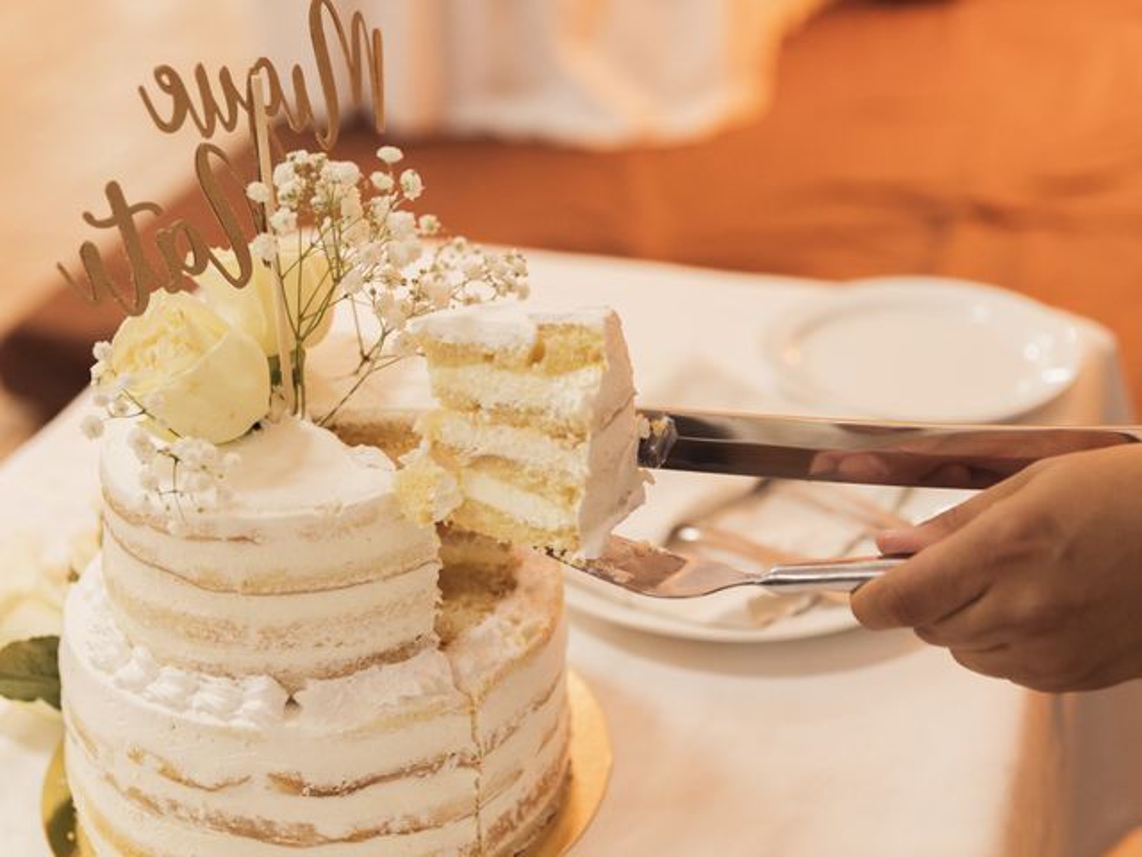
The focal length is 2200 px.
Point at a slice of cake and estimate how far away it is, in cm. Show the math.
Pixel: (534, 422)
Edge pixels: (480, 306), (593, 554)
Span in pixels = √((593 − 480)² + (554 − 306)²) = 273 px
Physical span ≈ 11.3 cm
Distance from the camera = focal length × physical span / span in pixels = 2200 × 11.3 / 273 = 91.1 cm
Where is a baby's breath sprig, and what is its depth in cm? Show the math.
Pixel: (372, 257)
Edge pixels: (247, 190), (521, 297)
Span in pixels = √((521 − 247)² + (297 − 190)²) = 294 px
Physical span ≈ 12.6 cm
Distance from the camera = focal length × physical span / span in pixels = 2200 × 12.6 / 294 = 94.3 cm
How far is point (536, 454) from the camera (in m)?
0.918
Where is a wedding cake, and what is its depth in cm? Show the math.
Pixel: (332, 554)
Edge pixels: (252, 854), (418, 179)
Span in pixels = √((418 − 252)² + (854 − 179)²) = 695 px
Physical span ≈ 29.5 cm
Distance from the camera = focal length × physical span / span in pixels = 2200 × 29.5 / 695 = 93.4 cm
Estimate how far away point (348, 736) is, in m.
0.928
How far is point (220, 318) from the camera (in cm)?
92.6
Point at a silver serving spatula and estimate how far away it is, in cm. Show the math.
Pixel: (719, 575)
Edge pixels: (559, 557), (902, 561)
Span in pixels = √((902 − 559)² + (561 − 557)²) = 343 px
Physical span ≈ 15.5 cm
Distance from the camera = focal length × physical span / span in pixels = 2200 × 15.5 / 343 = 99.4 cm
